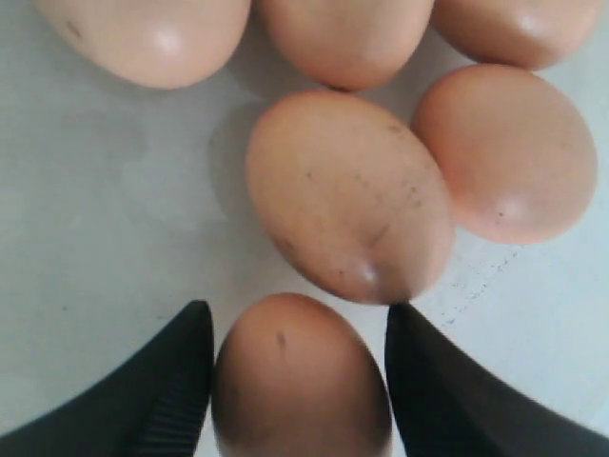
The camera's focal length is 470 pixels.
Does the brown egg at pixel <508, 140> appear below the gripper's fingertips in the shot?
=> No.
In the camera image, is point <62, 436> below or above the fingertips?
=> Point <62, 436> appears below the fingertips in the camera image.
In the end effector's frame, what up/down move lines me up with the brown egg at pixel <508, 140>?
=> It's 4.8 cm up.
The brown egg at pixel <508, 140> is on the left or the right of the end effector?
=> That's right.
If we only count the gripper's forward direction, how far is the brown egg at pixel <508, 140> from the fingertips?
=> 0.8 cm or so.
